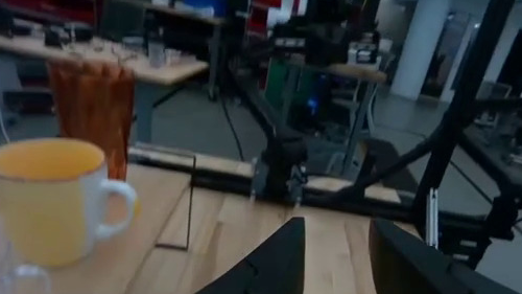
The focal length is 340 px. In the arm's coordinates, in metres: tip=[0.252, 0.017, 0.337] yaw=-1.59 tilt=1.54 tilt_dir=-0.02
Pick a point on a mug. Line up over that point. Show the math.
Mug: at (51, 185)
Spot straight below the gripper: below the picture
Gap right in the picture ≈ -0.214 m
Gap up in the picture ≈ 0.160 m
Picture right, in the arm's axes = (cos(yaw), sin(yaw)) = (cos(-1.59), sin(-1.59)) = (-0.019, -1.000)
Picture up, in the arm's axes = (-sin(yaw), cos(yaw)) = (1.000, -0.019)
Move = gap right × picture right + gap up × picture up = -0.214 × (-0.019, -1.000) + 0.160 × (1.000, -0.019) = (0.164, 0.211) m
New position = tip + move = (0.252, 0.017) + (0.164, 0.211) = (0.416, 0.228) m
Distance to move = √(0.164² + 0.211²) = 0.267 m
Already lined up (within 0.02 m)? 0.267 ≥ 0.02, so no
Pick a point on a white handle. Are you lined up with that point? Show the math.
White handle: at (112, 186)
Spot straight below the gripper: below the picture
Gap right in the picture ≈ -0.185 m
Gap up in the picture ≈ 0.198 m
Picture right, in the arm's axes = (cos(yaw), sin(yaw)) = (cos(-1.59), sin(-1.59)) = (-0.019, -1.000)
Picture up, in the arm's axes = (-sin(yaw), cos(yaw)) = (1.000, -0.019)
Move = gap right × picture right + gap up × picture up = -0.185 × (-0.019, -1.000) + 0.198 × (1.000, -0.019) = (0.202, 0.181) m
New position = tip + move = (0.252, 0.017) + (0.202, 0.181) = (0.454, 0.198) m
Distance to move = √(0.202² + 0.181²) = 0.271 m
Lined up (within 0.02 m)? 0.271 ≥ 0.02, so no
